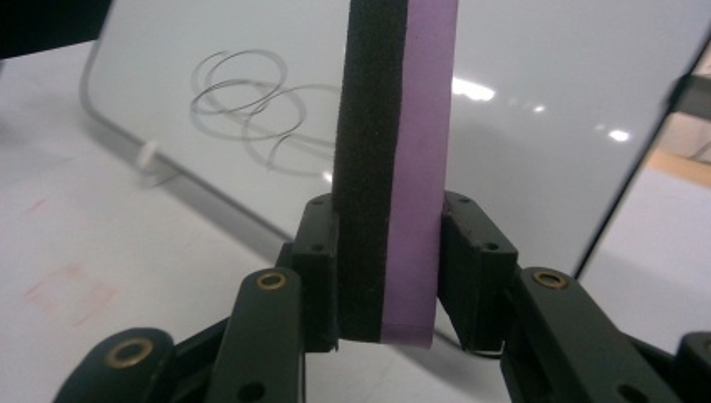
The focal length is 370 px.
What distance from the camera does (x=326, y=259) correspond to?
73 mm

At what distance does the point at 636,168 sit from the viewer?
6.13 inches

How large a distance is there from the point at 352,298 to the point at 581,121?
0.140m

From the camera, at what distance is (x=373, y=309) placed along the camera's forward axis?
0.294 feet

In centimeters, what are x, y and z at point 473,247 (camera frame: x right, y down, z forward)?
(2.4, 1.0, 7.5)

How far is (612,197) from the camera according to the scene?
0.516ft

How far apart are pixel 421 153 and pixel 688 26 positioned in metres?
0.151

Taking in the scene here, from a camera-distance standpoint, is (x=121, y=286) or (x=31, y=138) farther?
(x=31, y=138)

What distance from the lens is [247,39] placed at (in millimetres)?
247

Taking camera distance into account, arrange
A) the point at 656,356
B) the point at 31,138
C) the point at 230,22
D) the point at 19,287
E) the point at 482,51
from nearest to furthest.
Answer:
the point at 656,356 → the point at 482,51 → the point at 19,287 → the point at 230,22 → the point at 31,138

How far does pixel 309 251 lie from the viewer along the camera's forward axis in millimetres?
74

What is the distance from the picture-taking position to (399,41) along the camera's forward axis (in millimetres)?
90

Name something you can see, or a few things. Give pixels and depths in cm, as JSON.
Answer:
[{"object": "scribbles", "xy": [250, 101], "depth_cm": 24.1}, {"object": "eraser", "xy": [394, 168], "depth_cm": 9.0}]

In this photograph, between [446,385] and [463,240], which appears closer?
[463,240]

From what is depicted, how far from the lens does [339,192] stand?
0.092 metres

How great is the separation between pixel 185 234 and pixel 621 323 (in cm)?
29.0

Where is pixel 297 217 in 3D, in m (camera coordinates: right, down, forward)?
(-0.034, 0.010, 0.219)

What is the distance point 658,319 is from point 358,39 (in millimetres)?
262
